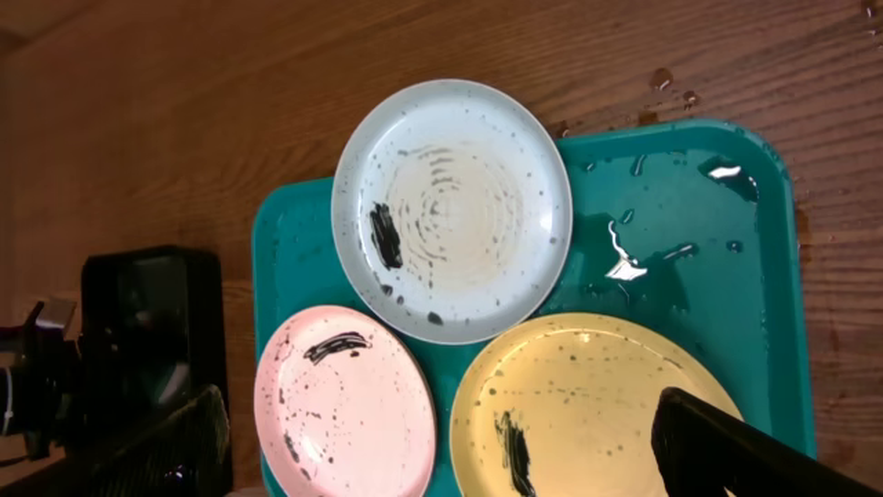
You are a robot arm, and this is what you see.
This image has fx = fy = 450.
[request] If this photo were flipped left to right, which half would the part of the yellow-green plate @ (593, 406) appear in, right or left?
[reply] left
[request] Someone sees this photo reflected in a mirror. Which half, right or left, should they look at to find the part of the yellow-green plate @ (593, 406)?
[reply] left
[request] Would turning the camera left reduce the error in centring the tray @ (690, 278)?
[reply] no
[request] When the tray @ (690, 278) is dragged toward the photo's centre, which side of it trails, left or right?
[reply] right
